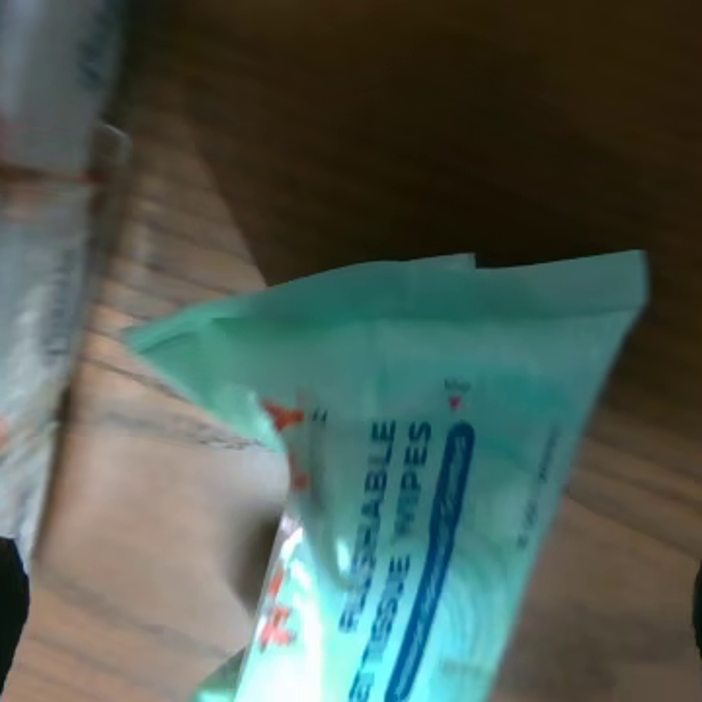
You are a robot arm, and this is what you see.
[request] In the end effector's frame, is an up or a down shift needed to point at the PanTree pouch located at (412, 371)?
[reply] up
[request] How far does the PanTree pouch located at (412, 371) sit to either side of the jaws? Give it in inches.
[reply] right 0.6 in
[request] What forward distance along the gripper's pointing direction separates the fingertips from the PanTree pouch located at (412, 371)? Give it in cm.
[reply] ~1.3 cm
